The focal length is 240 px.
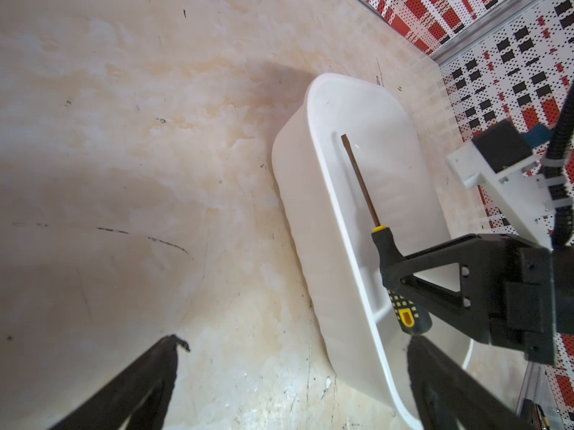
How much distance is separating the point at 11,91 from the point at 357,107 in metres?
0.239

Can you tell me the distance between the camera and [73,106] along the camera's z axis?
0.132 m

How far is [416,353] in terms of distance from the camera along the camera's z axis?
0.087 meters

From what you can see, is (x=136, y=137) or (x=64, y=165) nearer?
(x=64, y=165)

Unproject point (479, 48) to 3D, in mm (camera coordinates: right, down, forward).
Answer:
(500, -406, 614)

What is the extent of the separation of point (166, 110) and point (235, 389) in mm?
173

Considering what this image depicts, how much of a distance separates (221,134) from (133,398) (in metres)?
0.155

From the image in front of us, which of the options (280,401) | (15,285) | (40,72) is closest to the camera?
(15,285)

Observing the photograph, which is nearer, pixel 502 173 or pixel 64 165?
pixel 64 165

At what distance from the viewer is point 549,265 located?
14.2 cm

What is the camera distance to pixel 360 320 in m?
0.149

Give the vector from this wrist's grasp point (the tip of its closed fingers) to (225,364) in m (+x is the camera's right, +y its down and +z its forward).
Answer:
(-0.038, 0.036, 0.055)

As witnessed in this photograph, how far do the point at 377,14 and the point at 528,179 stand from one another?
497mm

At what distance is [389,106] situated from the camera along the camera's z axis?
9.48 inches

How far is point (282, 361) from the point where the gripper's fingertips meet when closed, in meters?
0.090

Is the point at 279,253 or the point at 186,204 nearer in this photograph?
the point at 186,204

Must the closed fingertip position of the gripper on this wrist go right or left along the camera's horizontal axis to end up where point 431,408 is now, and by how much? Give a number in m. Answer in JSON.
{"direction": "right", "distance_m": 0.047}

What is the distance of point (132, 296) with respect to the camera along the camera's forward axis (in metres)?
0.129

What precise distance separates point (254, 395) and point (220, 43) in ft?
0.825

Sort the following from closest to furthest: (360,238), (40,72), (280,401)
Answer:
(40,72)
(280,401)
(360,238)

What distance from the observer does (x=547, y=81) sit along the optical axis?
1.734 ft

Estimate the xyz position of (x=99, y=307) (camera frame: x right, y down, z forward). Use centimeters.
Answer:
(-9.2, 4.2, 12.0)

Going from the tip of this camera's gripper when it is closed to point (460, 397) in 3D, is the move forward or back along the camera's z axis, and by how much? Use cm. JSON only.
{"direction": "back", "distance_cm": 3.0}

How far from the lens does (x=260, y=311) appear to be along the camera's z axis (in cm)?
17.1

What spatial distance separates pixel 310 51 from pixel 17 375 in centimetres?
33.3

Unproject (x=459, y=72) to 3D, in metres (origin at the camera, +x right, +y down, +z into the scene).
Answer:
(0.472, -0.363, 0.647)

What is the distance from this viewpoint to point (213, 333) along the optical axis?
5.87 inches
